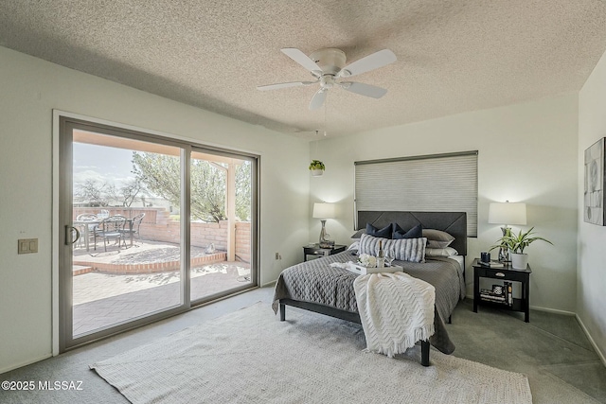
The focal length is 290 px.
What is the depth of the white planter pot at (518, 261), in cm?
334.8
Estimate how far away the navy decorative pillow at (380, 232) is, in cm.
423.2
